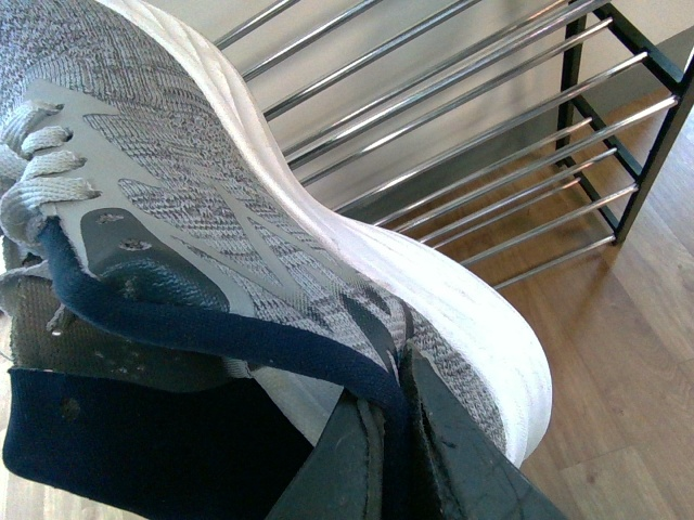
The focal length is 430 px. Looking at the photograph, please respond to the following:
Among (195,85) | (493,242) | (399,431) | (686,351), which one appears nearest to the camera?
(399,431)

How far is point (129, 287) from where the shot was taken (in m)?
0.076

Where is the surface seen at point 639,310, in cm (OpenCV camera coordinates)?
(42.2, 6.5, 61.9)

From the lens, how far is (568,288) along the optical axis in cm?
66.3

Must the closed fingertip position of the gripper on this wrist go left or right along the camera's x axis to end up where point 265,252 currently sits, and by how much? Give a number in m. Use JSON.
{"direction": "left", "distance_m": 0.028}

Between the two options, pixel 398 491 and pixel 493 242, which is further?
pixel 493 242

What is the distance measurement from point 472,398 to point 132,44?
0.170 m

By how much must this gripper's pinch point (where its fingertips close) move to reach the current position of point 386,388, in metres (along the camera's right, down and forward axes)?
(-0.002, 0.000, -0.027)

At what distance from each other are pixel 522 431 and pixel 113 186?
0.125 metres

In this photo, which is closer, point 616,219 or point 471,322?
point 471,322

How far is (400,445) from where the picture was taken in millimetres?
75

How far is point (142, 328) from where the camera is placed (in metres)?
0.073

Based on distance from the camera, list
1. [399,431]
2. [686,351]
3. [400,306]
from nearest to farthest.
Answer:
[399,431] → [400,306] → [686,351]

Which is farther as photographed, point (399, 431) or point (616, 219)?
point (616, 219)

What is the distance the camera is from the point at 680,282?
2.008ft

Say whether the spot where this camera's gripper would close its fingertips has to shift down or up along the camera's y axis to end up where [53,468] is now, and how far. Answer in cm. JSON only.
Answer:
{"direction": "down", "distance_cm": 4.3}

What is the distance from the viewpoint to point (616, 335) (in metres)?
0.619

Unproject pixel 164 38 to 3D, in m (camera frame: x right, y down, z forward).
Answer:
(-0.074, -0.092, 0.173)

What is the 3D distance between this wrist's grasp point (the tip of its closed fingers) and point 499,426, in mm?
40

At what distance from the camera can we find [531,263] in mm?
687

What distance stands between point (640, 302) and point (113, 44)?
2.311 feet

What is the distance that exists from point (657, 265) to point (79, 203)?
743 mm

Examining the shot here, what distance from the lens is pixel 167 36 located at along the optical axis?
6.94 inches

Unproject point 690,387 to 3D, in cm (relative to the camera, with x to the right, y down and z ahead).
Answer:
(45.5, 16.1, 56.8)

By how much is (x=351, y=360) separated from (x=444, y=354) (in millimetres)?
43

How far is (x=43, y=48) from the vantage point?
0.148 meters

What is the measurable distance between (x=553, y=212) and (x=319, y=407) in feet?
2.265
